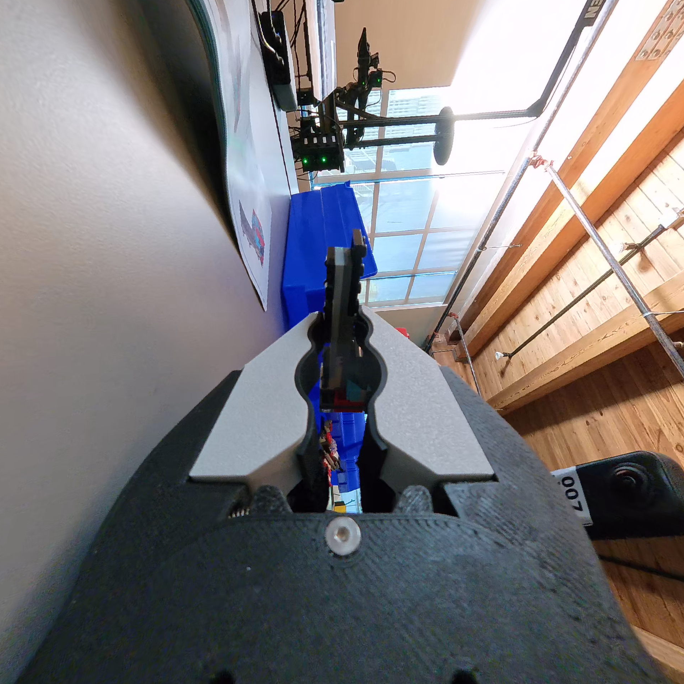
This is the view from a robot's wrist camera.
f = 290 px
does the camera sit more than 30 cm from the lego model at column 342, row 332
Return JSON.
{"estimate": false}
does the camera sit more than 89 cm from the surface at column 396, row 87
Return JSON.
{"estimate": true}
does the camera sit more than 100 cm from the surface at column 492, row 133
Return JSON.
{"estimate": true}
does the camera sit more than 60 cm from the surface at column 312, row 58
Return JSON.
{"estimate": true}
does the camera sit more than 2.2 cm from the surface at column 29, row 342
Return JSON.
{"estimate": true}
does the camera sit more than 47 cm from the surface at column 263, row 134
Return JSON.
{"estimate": false}
